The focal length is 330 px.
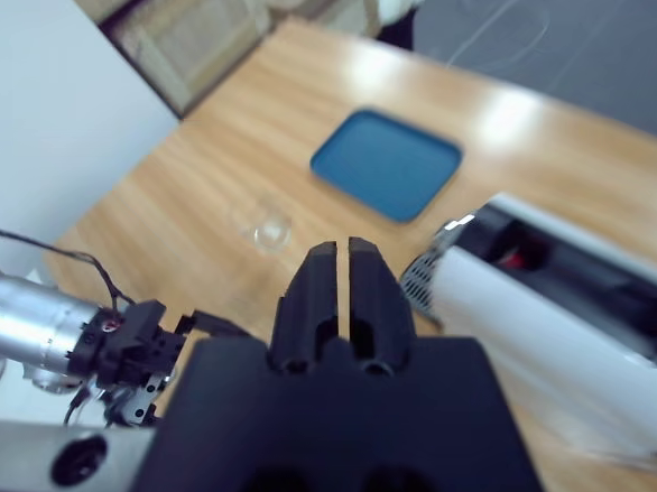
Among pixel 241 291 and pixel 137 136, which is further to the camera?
pixel 137 136

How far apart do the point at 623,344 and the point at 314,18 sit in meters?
1.322

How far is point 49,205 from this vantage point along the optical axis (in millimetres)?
704

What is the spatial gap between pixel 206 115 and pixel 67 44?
26.0 cm

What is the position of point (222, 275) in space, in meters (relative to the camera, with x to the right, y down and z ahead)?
(-0.179, 0.050, 0.565)

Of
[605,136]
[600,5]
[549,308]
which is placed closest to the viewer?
[549,308]

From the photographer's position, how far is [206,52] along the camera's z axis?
0.972m

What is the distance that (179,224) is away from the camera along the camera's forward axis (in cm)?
64.4

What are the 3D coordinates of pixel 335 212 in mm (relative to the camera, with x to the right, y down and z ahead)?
(12, -56, 555)

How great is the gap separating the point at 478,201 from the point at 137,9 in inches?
34.98

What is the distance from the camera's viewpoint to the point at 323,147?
61.8 centimetres

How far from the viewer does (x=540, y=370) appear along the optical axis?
0.782 ft

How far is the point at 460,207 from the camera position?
496 mm

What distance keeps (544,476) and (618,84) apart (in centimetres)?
165.4

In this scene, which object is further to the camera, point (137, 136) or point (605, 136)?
point (137, 136)

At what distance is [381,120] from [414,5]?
1266 mm

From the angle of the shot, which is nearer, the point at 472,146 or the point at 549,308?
the point at 549,308

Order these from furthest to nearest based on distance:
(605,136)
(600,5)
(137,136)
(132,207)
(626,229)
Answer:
(600,5), (137,136), (132,207), (605,136), (626,229)

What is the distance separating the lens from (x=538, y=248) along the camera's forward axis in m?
0.230

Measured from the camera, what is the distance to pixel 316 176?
59.9 centimetres

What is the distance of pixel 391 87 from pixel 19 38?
638 mm

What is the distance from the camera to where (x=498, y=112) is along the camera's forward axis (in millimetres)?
547

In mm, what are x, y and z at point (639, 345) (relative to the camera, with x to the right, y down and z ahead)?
(185, 59, 188)
